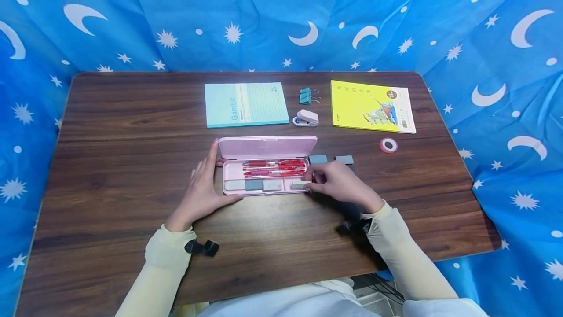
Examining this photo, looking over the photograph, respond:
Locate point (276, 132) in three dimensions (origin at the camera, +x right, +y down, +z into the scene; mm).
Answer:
(-5, -73, 540)

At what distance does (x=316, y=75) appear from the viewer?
63.5cm

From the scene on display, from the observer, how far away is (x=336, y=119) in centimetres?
57.4

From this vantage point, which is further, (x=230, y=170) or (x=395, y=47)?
(x=395, y=47)

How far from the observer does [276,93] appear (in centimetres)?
58.6

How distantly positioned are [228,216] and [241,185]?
7.9cm

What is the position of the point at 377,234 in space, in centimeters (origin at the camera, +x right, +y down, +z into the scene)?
(17.9, 15.2, 38.0)

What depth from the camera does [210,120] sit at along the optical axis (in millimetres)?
528

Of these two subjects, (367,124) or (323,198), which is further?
(367,124)

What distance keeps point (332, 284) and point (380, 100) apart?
1.893 ft

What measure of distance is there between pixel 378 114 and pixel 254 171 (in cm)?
39.3

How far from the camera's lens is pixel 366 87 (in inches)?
24.85

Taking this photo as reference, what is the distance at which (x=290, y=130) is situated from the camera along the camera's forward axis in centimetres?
54.8

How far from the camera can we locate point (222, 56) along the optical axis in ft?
1.806

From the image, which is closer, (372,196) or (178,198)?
(372,196)

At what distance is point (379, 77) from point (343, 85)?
141mm

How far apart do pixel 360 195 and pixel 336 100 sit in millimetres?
331

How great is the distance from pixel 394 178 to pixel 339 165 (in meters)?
0.218

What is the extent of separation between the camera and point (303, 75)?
2.082 feet

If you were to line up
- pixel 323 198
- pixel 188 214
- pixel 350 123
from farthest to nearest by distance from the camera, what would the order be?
pixel 350 123 > pixel 323 198 > pixel 188 214

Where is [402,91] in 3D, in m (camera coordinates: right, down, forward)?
(0.374, -0.221, 0.634)

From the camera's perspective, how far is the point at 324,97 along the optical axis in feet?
1.963

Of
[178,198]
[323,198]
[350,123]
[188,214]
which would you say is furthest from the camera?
[350,123]
